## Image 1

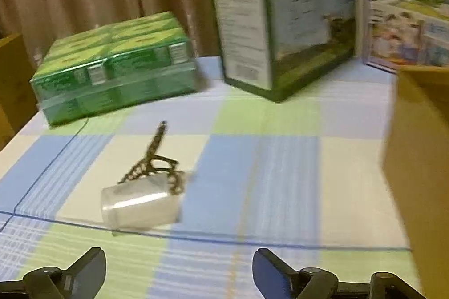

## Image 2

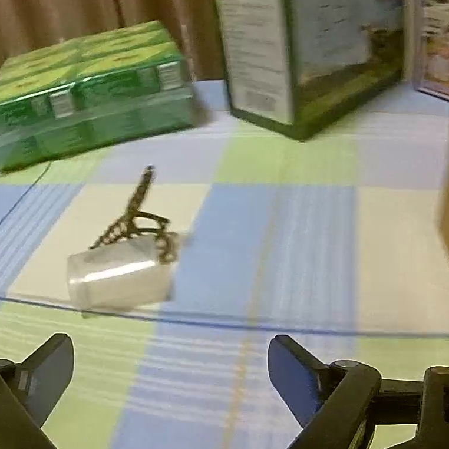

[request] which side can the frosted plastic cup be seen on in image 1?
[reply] left
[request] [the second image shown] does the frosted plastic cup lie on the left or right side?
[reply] left
